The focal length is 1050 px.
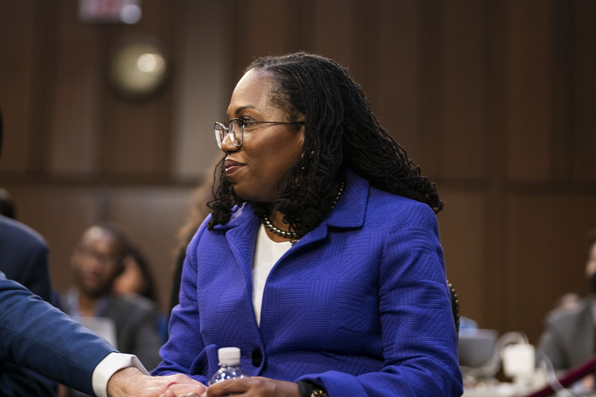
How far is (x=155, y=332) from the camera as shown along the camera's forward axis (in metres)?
4.34

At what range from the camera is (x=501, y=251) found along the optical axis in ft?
23.7

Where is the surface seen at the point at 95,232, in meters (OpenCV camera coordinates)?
(-0.95, 0.16, 4.89)

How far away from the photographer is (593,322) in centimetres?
483

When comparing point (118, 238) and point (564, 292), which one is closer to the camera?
point (118, 238)

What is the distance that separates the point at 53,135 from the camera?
7.32 metres

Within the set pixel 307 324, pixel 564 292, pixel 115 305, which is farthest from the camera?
pixel 564 292

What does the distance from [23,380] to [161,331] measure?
1873mm

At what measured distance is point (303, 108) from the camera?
2082 millimetres

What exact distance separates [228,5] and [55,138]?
1531mm

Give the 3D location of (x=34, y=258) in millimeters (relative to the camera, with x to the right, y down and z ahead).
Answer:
(-707, 161, 2809)

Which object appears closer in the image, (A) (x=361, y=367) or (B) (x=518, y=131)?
(A) (x=361, y=367)

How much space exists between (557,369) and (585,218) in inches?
103

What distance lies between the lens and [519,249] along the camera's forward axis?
722 cm

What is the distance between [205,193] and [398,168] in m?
1.84

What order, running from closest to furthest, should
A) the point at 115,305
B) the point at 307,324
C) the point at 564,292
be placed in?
the point at 307,324 → the point at 115,305 → the point at 564,292

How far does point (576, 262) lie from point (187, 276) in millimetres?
5497

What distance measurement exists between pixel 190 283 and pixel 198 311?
7 cm

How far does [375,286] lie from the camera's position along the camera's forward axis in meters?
1.92

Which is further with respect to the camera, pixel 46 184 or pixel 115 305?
pixel 46 184

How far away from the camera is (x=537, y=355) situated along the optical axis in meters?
5.37

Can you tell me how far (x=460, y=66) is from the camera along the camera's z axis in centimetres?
736

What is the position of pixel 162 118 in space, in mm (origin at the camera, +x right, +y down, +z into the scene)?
(-958, -563, 7357)
